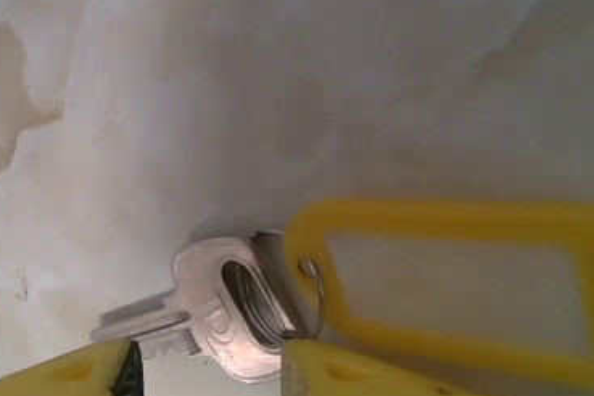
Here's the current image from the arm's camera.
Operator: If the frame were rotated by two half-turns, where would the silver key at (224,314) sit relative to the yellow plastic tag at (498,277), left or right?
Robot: left
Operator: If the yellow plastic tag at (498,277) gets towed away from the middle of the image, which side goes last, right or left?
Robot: left
